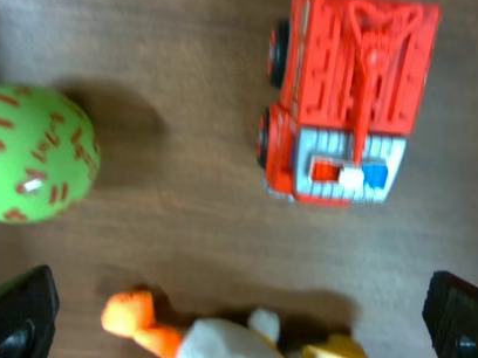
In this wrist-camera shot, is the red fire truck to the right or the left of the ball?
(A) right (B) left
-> A
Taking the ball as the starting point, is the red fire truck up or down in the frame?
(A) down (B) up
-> B
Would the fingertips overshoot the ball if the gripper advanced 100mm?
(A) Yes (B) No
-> A
